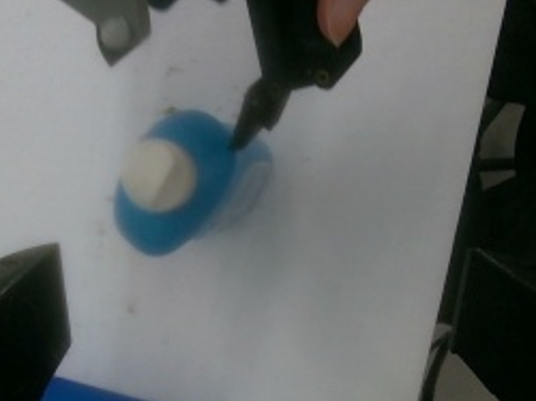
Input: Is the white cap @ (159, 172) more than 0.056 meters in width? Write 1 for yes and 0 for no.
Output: 0
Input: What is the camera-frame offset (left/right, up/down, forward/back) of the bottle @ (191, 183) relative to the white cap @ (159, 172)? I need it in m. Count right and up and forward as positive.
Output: +0.014, -0.003, +0.010
